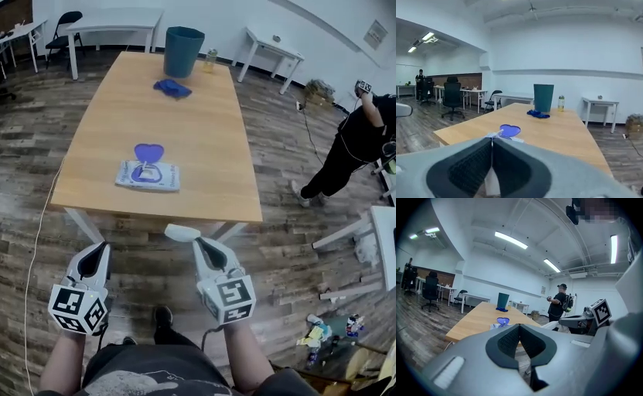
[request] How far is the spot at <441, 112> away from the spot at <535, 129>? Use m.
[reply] 3.20 metres.
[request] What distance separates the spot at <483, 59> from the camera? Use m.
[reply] 3.09 metres.
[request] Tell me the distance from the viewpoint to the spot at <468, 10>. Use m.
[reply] 1.89 metres.
